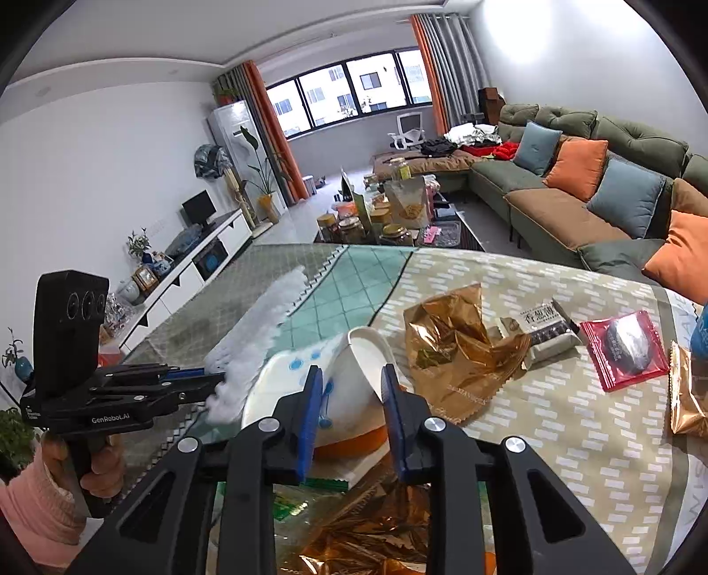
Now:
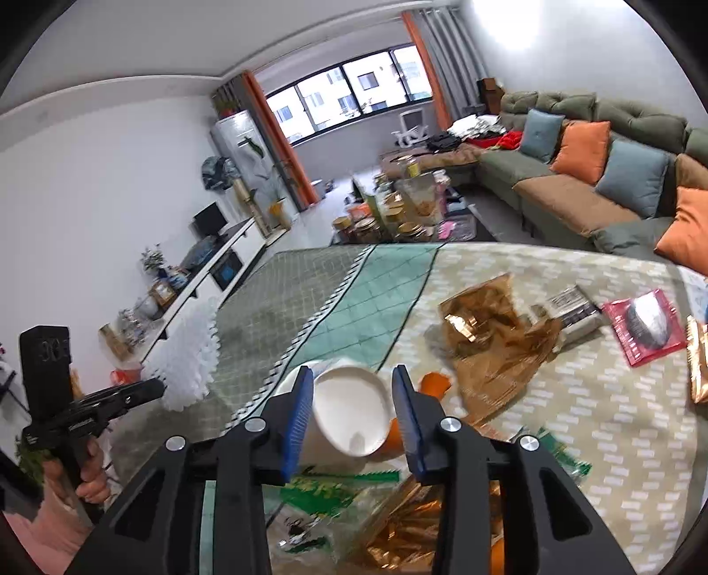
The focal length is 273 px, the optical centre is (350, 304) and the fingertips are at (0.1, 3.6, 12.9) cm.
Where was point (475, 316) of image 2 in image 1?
[439, 325]
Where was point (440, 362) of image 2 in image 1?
[399, 371]
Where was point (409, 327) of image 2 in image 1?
[372, 332]
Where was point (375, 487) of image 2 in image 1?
[319, 495]
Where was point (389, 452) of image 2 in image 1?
[339, 459]
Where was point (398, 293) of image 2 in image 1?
[366, 295]
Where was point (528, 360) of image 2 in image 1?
[492, 375]
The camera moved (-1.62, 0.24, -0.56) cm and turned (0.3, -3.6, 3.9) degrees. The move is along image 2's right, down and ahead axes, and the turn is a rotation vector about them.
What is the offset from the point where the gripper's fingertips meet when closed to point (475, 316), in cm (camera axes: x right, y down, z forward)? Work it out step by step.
Same point in image 1: (439, 325)
Lens distortion: too large to triangulate
Depth by eye ≈ 18.5 cm
Right of the camera ≈ 9.2 cm
Down from the camera ≈ 0.8 cm
Offset = (right, down, depth) - fingertips = (9.2, 0.8, 18.5) - (0.1, 3.6, 12.9) = (9.1, -2.8, 5.6) cm
Would closing now pinch that exact spot? no
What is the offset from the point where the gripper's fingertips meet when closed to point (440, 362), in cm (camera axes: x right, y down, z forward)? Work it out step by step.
Same point in image 1: (399, 371)
Lens distortion: too large to triangulate
Depth by eye ≈ 18.9 cm
Right of the camera ≈ 6.6 cm
Down from the camera ≈ 4.3 cm
Offset = (right, down, depth) - fingertips = (6.6, 4.3, 18.9) - (0.1, 3.6, 12.9) = (6.5, 0.7, 6.0) cm
Would closing now pinch that exact spot? no
